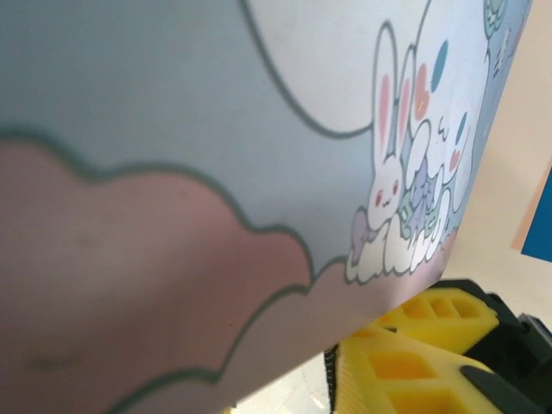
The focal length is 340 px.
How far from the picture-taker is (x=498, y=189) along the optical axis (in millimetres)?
559

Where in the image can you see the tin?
(216,129)

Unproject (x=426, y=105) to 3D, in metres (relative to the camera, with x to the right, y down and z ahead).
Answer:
(0.032, -0.022, 0.073)

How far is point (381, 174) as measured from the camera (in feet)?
0.232

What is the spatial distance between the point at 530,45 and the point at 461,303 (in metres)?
0.532

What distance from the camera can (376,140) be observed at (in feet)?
0.214

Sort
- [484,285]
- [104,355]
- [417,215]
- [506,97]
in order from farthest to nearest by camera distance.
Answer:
[484,285] → [506,97] → [417,215] → [104,355]

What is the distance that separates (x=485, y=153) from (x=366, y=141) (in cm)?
59.9

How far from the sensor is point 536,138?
514mm

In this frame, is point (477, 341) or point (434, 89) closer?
point (434, 89)

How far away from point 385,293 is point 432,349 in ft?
0.072

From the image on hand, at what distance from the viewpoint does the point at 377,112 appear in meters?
0.063

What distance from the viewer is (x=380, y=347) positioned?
7.1cm

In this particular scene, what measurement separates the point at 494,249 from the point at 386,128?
24.90 inches

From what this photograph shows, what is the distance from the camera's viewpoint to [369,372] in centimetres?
6.2

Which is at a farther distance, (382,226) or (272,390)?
(272,390)

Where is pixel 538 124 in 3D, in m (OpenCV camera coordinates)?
(0.397, -0.122, 0.509)

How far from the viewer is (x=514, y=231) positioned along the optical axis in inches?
21.95
